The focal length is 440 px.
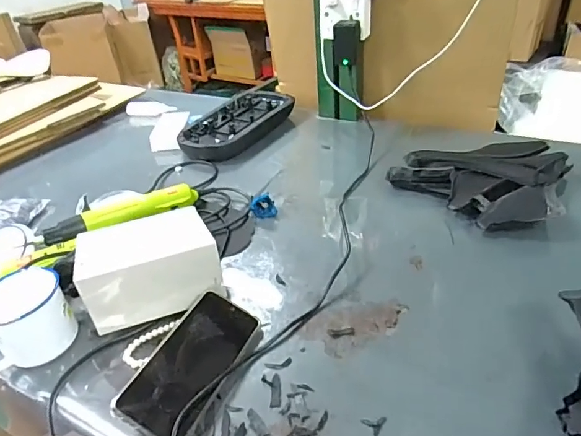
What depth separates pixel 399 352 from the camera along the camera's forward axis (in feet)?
1.589

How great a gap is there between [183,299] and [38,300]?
15.8 cm

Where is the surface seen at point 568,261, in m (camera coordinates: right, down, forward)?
(0.391, 0.060, 0.622)

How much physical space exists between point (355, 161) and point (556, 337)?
614mm

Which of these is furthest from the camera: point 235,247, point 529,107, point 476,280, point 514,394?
point 529,107

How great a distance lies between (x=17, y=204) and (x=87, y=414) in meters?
0.463

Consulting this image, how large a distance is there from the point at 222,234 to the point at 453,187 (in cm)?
36.5

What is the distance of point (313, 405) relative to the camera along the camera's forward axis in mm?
439

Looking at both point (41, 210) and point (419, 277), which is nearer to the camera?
point (419, 277)

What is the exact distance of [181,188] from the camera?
2.390 ft

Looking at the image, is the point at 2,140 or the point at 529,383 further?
the point at 2,140

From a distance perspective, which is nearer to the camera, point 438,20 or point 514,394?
point 514,394

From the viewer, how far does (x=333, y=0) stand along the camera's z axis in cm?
81.5

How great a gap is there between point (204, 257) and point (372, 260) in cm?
23.2

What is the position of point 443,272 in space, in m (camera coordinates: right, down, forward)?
(0.200, 0.072, 0.581)

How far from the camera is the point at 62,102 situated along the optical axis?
1.066m

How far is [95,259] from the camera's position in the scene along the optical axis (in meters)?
0.506

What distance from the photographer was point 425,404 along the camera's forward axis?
17.05 inches

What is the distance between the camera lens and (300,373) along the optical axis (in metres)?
0.470

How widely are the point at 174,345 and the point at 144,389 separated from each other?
2.16 inches

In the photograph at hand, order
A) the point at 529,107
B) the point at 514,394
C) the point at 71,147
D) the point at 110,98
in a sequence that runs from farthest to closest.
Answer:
the point at 529,107 → the point at 110,98 → the point at 71,147 → the point at 514,394

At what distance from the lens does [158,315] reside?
54.4 centimetres

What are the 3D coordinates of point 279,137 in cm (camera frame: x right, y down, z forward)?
(-2.6, -18.0, 98.9)
